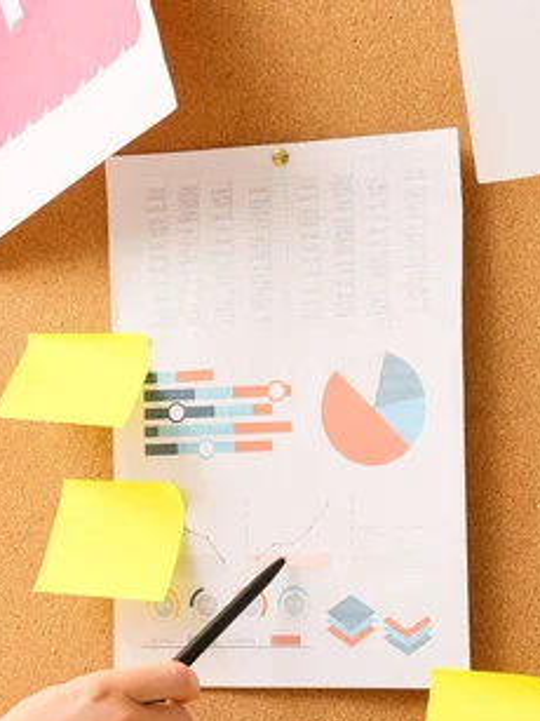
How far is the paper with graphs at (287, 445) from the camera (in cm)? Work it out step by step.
Edges: (284, 144), (291, 687)
Physical span ≈ 30.1 cm
Apparent span = √((291 - 284)² + (687 - 144)²) = 543 px
Focal length ≈ 1380 px
Distance from the camera = focal length × physical span / apparent span = 1380 × 30.1 / 543 = 76.5 cm
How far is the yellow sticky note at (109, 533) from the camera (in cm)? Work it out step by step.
Edges: (46, 543), (182, 542)
Physical span ≈ 7.7 cm
Apparent span = √((182 - 46)² + (543 - 542)²) = 136 px
Distance from the camera = focal length × physical span / apparent span = 1380 × 7.7 / 136 = 78.1 cm
